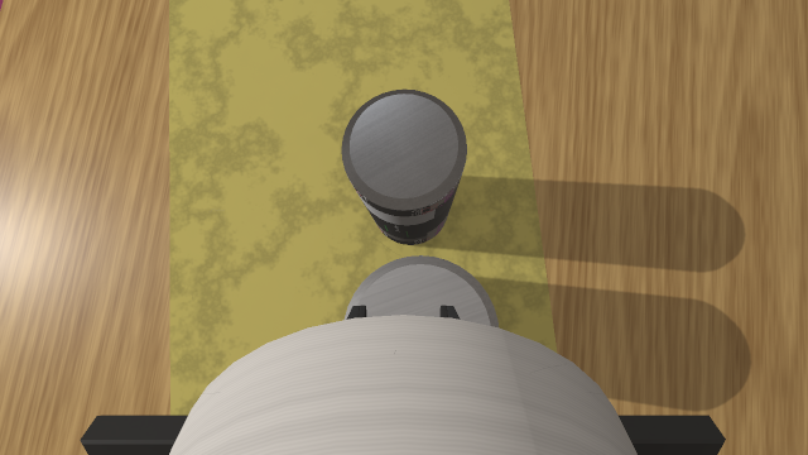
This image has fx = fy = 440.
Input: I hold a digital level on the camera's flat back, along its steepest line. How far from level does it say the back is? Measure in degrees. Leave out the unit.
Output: 9
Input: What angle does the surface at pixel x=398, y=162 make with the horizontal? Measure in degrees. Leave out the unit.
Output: 0
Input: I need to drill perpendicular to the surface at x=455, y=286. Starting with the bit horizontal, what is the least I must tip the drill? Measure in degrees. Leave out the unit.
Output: 90
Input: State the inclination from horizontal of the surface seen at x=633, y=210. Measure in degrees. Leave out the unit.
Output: 0
